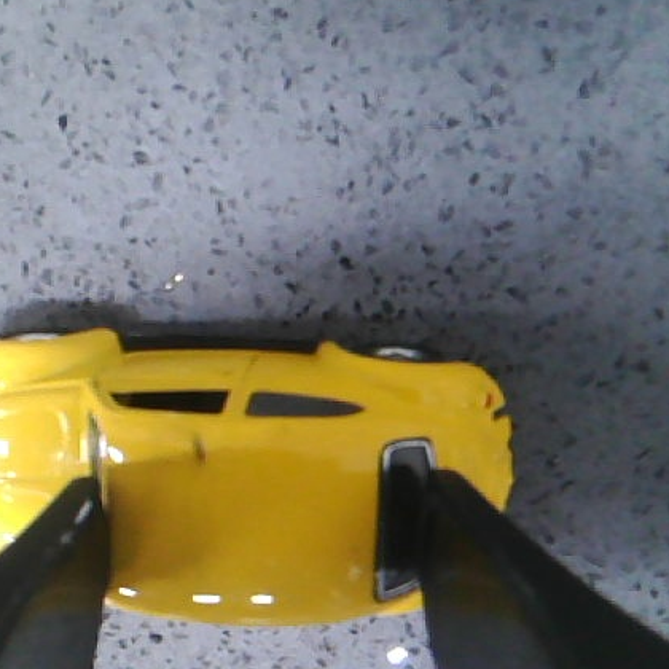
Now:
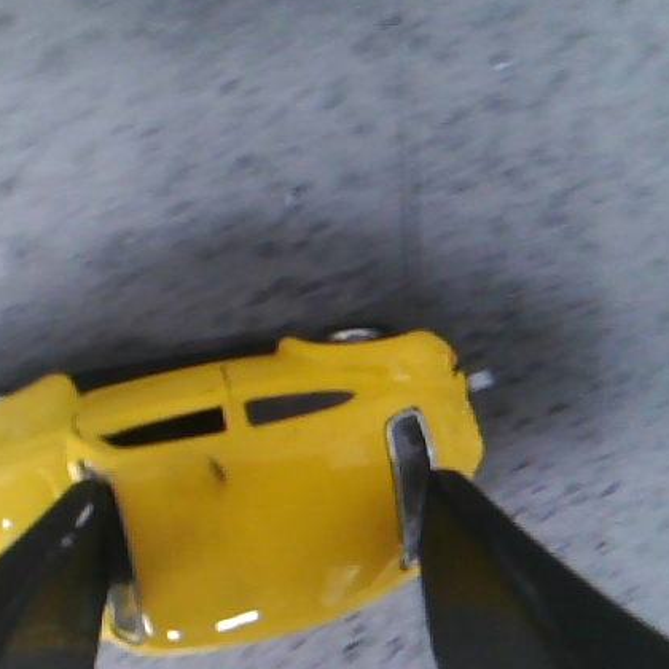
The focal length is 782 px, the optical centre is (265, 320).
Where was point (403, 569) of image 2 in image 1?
moved
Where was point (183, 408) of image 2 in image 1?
moved
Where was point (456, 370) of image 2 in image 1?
moved
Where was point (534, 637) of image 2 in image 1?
on the gripper
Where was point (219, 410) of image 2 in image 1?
moved
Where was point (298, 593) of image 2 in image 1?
moved
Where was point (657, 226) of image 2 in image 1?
out of view
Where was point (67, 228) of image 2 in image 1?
[653, 129]
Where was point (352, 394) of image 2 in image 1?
moved
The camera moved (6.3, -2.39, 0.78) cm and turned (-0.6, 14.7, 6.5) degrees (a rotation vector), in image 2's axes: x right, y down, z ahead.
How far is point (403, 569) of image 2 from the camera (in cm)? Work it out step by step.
In image 1: it moved, so can't triangulate
Estimated depth ≈ 11.8 cm
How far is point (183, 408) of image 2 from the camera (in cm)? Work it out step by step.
In image 1: it moved, so can't triangulate
Estimated depth ≈ 11.9 cm
